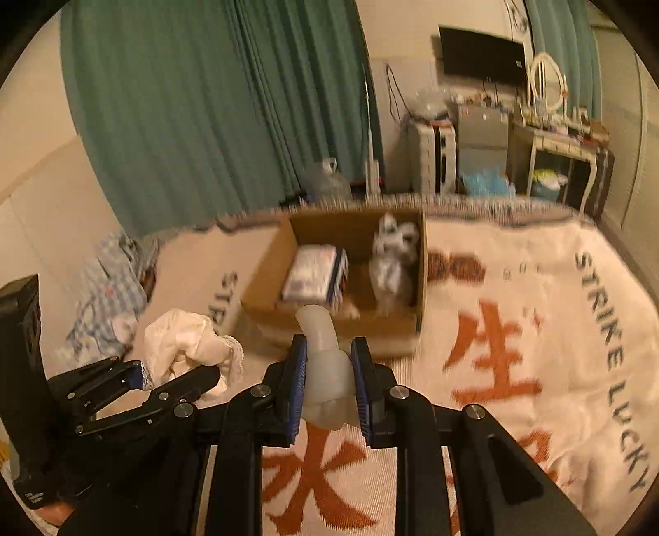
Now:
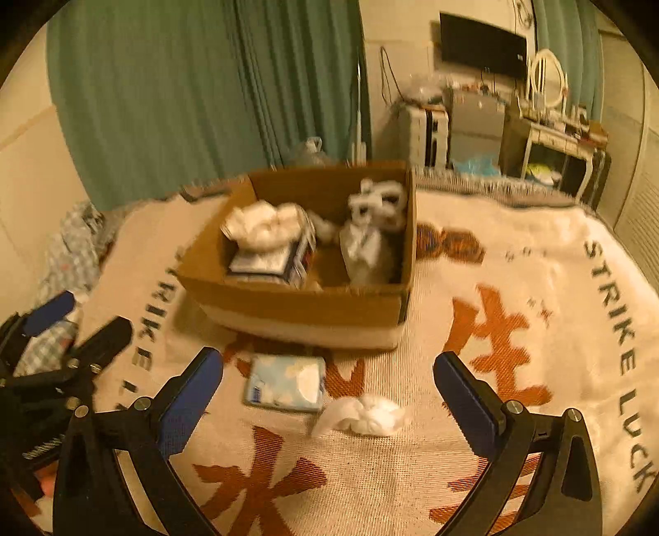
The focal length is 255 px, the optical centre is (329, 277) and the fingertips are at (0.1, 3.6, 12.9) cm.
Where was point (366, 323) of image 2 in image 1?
[390, 336]
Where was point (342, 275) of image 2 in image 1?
[371, 298]
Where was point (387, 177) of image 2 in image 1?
[403, 220]
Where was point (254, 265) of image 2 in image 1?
[302, 293]
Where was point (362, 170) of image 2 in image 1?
[382, 209]
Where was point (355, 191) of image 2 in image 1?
[378, 228]
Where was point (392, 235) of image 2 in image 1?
[409, 267]
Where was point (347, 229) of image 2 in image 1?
[375, 261]
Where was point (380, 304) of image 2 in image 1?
[402, 323]
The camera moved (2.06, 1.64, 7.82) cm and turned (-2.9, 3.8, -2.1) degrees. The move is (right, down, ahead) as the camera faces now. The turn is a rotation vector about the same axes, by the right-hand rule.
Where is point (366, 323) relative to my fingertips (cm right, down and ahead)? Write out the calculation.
Same point in image 1: (390, 336)
Lens distortion: small
With the camera's turn undone = (390, 336) rotated by (2.9, -3.8, 2.1) degrees = (370, 324)
Disparity in x = 370 - 366 = 4 px, too small to triangulate
Depth by eye ≈ 19.8 cm
Right of the camera = (x - centre x) * depth / focal length = (366 - 329) * 19.8 / 255 = 2.9 cm
Down from the camera = (y - centre y) * depth / focal length = (323 - 277) * 19.8 / 255 = 3.6 cm
From the fingertips = (right, down, depth) - fingertips = (2.9, 3.6, 19.8) - (0.1, 3.6, 12.9) = (2.8, 0.0, 6.9) cm
Between the fingers? no
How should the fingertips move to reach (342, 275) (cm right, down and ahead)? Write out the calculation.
Same point in image 1: (371, 298)
Lens distortion: small
With the camera's turn undone = (371, 298) rotated by (2.9, -3.8, 2.1) degrees = (353, 286)
Disparity in x = 353 - 342 = 11 px
Pixels from centre = 353 - 329 = 24 px
Depth = (focal length * move right - pixels from centre * move ahead) / disparity = (255 * 2.06 - 24 * 7.82) / 11 = (525.3 - 187.68) / 11 = 337.62 / 11 = 30.7 cm
Right of the camera = (x - centre x) * depth / focal length = (342 - 329) * 30.7 / 255 = 1.6 cm
Down from the camera = (y - centre y) * depth / focal length = (275 - 277) * 30.7 / 255 = -0.2 cm
From the fingertips = (right, down, depth) - fingertips = (1.6, -0.2, 30.7) - (0.1, 3.6, 12.9) = (1.5, -3.8, 17.8) cm
Between the fingers? no
